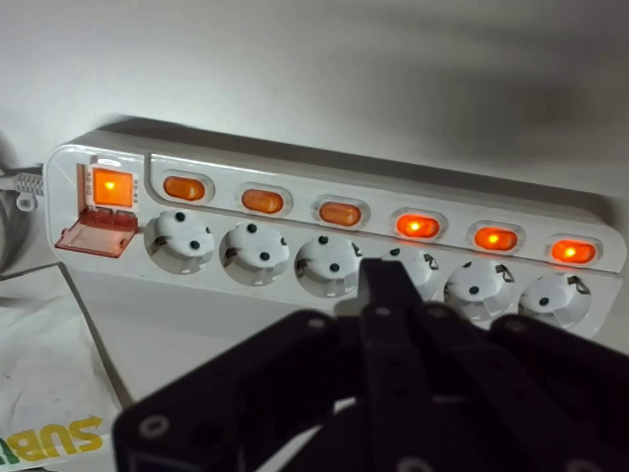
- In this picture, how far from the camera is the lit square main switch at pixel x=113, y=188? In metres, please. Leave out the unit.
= 0.257
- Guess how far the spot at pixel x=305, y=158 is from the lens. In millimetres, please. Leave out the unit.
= 281
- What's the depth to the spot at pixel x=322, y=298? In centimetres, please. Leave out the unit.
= 27.7
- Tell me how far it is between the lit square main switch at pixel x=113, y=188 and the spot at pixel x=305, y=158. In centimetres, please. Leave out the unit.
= 10.8
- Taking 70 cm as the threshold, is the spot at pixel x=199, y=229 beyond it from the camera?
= no
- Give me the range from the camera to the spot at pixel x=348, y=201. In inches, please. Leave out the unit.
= 10.1
